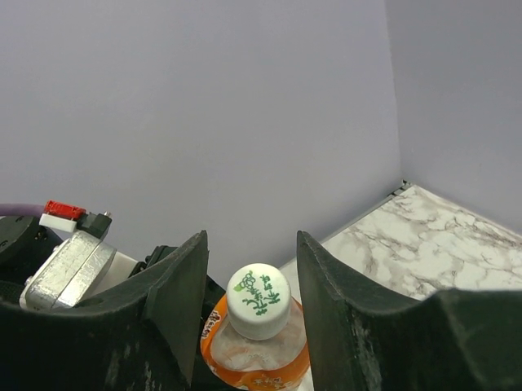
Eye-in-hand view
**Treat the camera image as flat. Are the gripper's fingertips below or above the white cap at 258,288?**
Above

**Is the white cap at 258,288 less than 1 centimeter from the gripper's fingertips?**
No

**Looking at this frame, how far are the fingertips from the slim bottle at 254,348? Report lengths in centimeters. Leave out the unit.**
5.8

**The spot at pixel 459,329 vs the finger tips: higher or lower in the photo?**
Lower

